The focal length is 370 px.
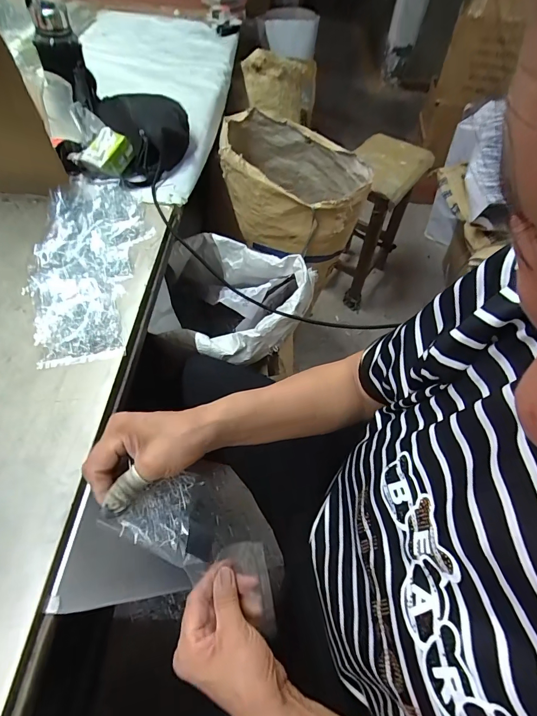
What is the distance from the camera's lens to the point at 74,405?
410mm

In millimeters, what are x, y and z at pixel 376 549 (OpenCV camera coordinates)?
(85, 152, 295)

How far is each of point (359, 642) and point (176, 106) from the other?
91.9cm

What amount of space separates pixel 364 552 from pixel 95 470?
0.236 meters

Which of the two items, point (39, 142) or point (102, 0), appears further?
point (102, 0)

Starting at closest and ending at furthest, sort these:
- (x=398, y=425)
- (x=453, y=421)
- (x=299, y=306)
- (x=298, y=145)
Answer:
(x=453, y=421)
(x=398, y=425)
(x=299, y=306)
(x=298, y=145)

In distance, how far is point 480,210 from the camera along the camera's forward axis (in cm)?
110.7

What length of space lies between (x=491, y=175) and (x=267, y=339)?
99.4cm

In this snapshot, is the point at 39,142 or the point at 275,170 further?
the point at 275,170

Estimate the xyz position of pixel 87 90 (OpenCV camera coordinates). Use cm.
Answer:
(-35.9, -53.0, 73.9)

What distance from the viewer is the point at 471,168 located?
1.277m

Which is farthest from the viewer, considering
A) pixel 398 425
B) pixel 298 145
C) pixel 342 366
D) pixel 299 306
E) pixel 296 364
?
pixel 296 364

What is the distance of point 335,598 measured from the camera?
338mm

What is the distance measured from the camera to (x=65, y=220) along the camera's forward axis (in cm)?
57.2

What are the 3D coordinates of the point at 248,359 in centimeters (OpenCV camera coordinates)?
(-3.5, 0.3, 65.6)

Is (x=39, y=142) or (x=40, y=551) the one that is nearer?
(x=40, y=551)

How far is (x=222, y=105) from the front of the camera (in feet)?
3.503

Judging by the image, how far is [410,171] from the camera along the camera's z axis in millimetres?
1257

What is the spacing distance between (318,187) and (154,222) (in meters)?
0.636

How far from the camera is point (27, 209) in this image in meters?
0.605

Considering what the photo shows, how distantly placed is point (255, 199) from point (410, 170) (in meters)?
0.691

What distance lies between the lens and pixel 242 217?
3.001 ft

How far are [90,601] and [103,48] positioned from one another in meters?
1.408
